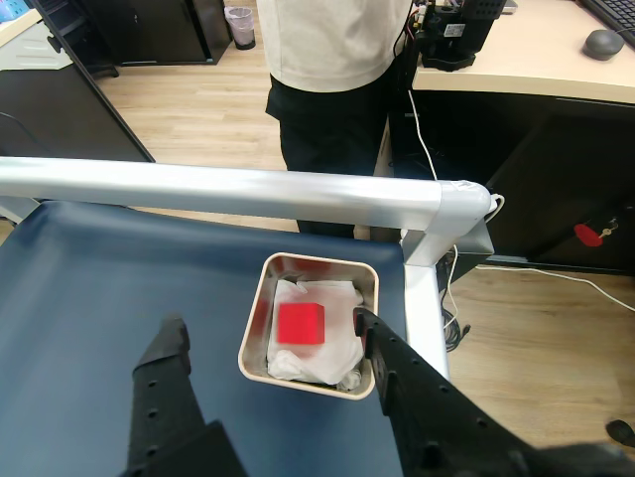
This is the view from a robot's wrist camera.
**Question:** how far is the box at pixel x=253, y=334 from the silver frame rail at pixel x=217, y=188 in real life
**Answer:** approximately 10.7 cm

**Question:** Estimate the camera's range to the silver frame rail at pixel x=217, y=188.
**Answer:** approximately 18.3 cm

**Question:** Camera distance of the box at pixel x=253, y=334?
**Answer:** approximately 15.6 cm

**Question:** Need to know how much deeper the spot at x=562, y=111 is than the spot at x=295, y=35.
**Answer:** approximately 9.5 cm

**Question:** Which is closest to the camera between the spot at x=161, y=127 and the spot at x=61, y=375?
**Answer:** the spot at x=61, y=375

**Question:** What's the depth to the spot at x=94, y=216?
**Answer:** approximately 28.8 cm

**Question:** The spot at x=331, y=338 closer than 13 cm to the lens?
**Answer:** no

